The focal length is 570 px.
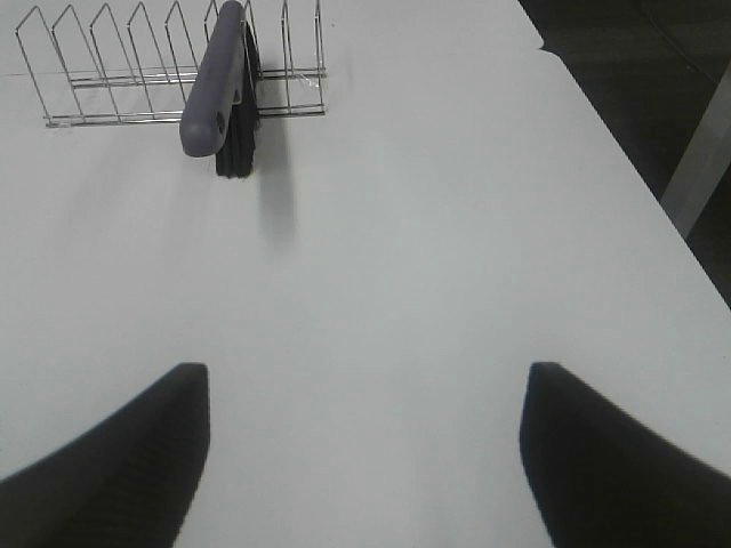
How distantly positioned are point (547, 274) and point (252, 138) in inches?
12.44

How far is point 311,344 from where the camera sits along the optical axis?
0.424 metres

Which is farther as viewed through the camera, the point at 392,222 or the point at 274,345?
the point at 392,222

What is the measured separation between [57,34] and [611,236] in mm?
725

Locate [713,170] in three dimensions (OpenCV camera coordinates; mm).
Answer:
(632, -152, 1049)

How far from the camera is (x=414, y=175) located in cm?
56.1

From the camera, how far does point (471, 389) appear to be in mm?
395

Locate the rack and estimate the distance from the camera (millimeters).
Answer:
(114,69), 700 millimeters

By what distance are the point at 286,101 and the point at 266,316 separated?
12.18 inches

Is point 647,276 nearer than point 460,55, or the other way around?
point 647,276

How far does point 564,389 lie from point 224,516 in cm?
29.6

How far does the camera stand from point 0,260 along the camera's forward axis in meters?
0.484

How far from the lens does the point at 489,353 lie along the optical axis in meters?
0.416

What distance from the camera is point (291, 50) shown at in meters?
0.729

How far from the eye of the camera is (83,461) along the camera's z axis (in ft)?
0.258

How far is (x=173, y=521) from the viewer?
0.100m

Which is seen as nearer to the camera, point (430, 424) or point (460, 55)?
point (430, 424)

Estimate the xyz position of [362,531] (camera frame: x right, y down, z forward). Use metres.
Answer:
(-0.002, 0.161, 0.333)

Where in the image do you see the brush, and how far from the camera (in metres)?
(223, 86), 0.445 metres
